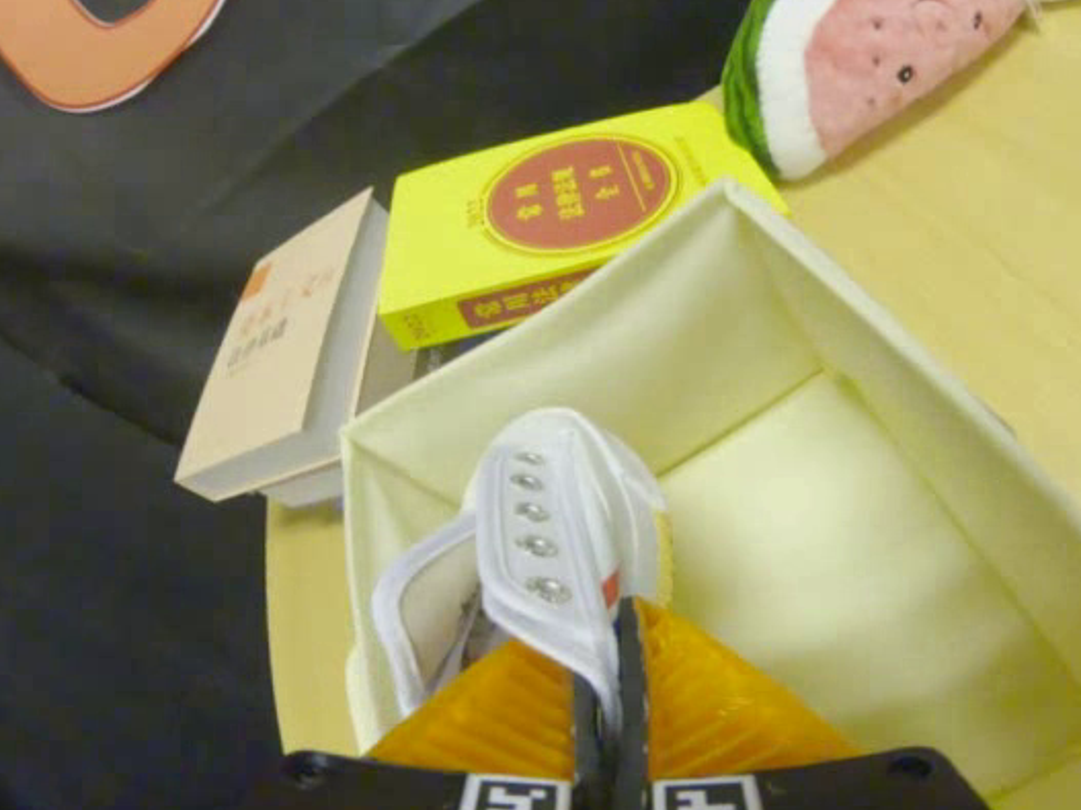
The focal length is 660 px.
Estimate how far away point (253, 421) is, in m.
0.388
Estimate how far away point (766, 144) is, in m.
0.439
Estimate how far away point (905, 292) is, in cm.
35.6
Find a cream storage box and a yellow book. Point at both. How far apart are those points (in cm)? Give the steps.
Cream storage box: at (895, 567), depth ≈ 25.2 cm
Yellow book: at (511, 218), depth ≈ 43.2 cm
Gap in the image plane ≈ 27.8 cm
Depth gap = 43.2 - 25.2 = 18.0 cm
Total distance = sqrt(gap in the image plane^2 + depth gap^2) = sqrt(27.8^2 + 18.0^2) = 33.1 cm
